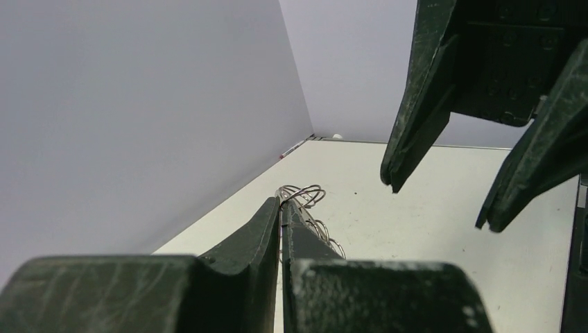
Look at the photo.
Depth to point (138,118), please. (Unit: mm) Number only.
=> 676
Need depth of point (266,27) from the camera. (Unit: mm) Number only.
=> 906
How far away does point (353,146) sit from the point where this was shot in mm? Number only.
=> 907
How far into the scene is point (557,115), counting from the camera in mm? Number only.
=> 101
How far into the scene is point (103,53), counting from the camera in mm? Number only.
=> 608
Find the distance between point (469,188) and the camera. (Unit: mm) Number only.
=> 582
